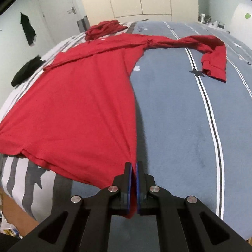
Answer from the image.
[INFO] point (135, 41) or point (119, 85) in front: point (119, 85)
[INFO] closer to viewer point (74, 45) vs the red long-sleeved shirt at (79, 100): the red long-sleeved shirt at (79, 100)
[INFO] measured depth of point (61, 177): 6.6 in
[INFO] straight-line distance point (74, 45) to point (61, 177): 32.2 in
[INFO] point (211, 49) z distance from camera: 10.7 in
